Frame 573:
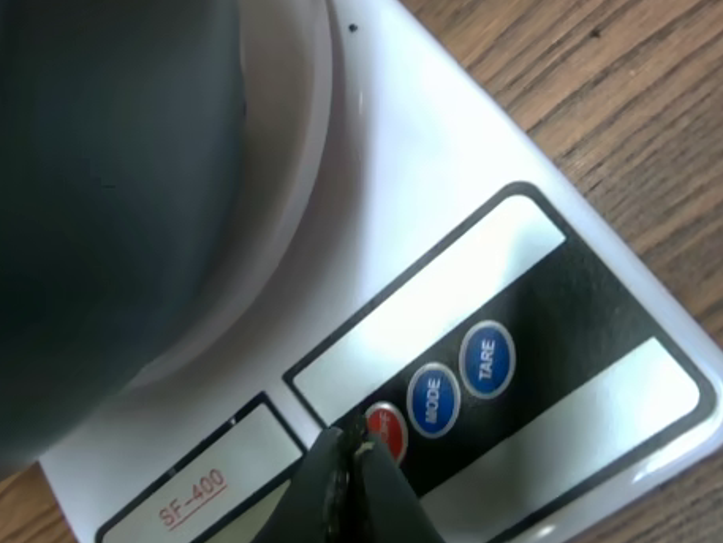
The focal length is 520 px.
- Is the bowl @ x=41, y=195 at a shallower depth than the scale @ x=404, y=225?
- yes
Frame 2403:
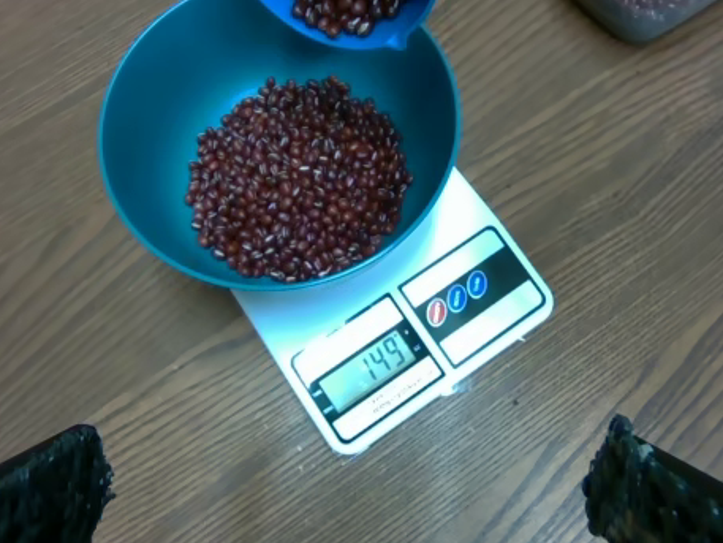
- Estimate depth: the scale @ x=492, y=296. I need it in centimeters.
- approx. 29.6 cm
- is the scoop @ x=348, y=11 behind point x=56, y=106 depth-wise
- no
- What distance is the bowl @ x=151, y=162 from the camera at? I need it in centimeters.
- approx. 27.1 cm
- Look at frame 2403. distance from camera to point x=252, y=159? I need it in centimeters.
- approx. 28.4 cm
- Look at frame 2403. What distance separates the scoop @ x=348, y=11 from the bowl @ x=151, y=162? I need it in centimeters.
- approx. 12.7 cm
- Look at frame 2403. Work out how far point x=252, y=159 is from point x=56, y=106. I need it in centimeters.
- approx. 18.6 cm
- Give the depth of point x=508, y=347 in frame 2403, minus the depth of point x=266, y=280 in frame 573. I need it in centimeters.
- 19.5 cm
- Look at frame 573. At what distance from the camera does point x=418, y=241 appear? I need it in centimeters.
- approx. 10.9 cm
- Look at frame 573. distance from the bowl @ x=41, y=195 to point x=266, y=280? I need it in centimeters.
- approx. 6.5 cm
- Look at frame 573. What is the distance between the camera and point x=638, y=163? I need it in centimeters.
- approx. 11.4 cm
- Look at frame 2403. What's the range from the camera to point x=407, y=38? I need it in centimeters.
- approx. 25.9 cm
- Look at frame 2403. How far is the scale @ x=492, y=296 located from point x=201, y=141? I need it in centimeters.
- approx. 19.1 cm
